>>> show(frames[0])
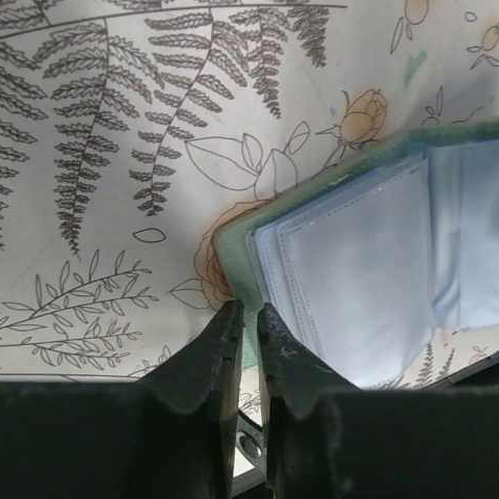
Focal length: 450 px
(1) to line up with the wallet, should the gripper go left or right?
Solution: Right.
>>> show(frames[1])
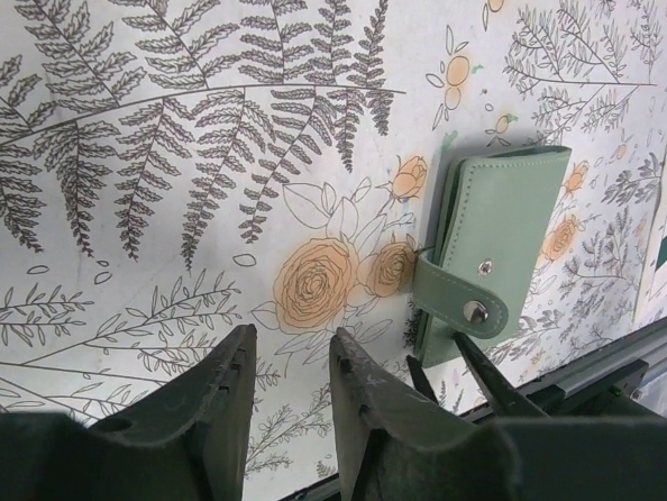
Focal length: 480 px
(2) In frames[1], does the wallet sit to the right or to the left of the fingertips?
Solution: Right.
